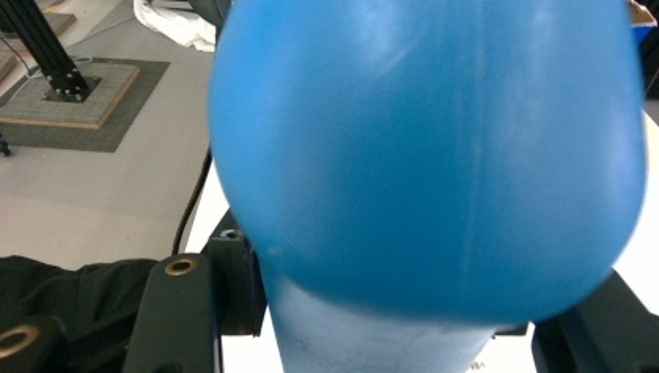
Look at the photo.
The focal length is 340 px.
How big is the depth gap between the spot at pixel (63,266) and the spot at pixel (650,197) (millimetres)? Format: JSON
Answer:
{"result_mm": 610}
Let me check the distance from the spot at pixel (131,40) to the spot at pixel (63,266). Answer in millimetres. Format: JSON
Answer:
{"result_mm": 1227}
I'd like the distance from the camera to the spot at pixel (62,55). Answer in millimetres. Format: JSON
Answer:
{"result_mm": 1294}
Give me the range from the camera to the spot at pixel (573,38). Answer in millimetres. Format: JSON
Answer:
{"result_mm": 46}
What margin of depth does the spot at pixel (131,40) have over the spot at pixel (66,263) (millimetres)? Format: JSON
Answer:
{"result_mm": 711}
need distance the spot at pixel (66,263) to the spot at pixel (62,55)
Answer in millimetres. Format: JSON
Answer:
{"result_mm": 827}
